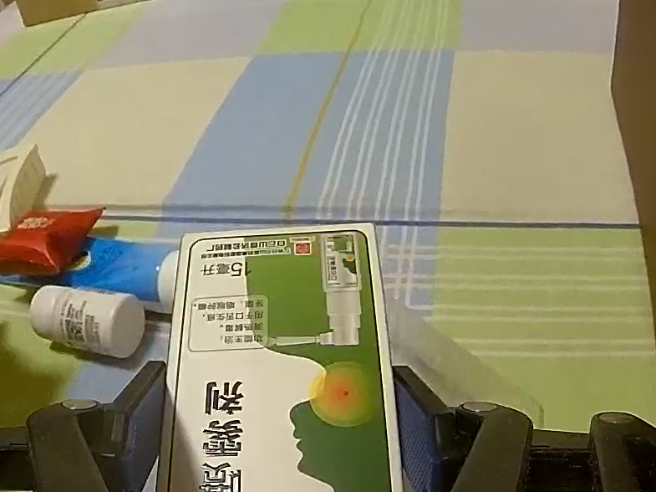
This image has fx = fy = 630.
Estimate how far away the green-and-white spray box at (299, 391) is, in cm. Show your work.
Real span: about 4.5 cm
Opposite edges: (170, 391), (394, 391)
Span in pixels = 394 - 170 = 224 px
Distance from the camera = focal length * real span / span in pixels = 630 * 4.5 / 224 = 12.7 cm
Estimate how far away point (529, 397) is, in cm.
21.2
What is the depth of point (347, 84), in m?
0.399
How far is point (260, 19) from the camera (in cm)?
49.9
